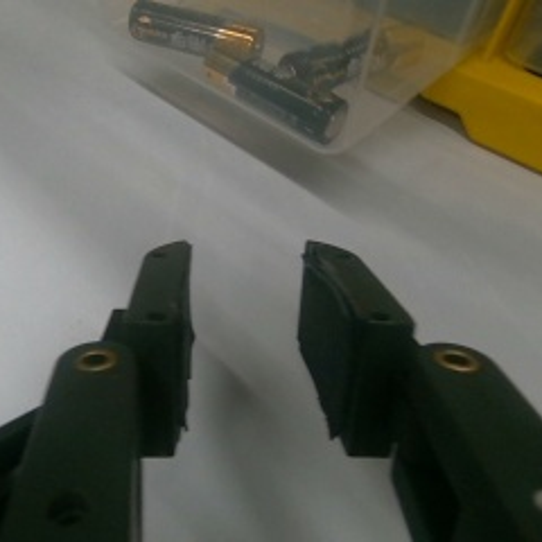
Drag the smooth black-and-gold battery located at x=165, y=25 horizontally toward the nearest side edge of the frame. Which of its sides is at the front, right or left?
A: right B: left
B
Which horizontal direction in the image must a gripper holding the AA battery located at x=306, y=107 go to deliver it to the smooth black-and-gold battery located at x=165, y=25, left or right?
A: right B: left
B
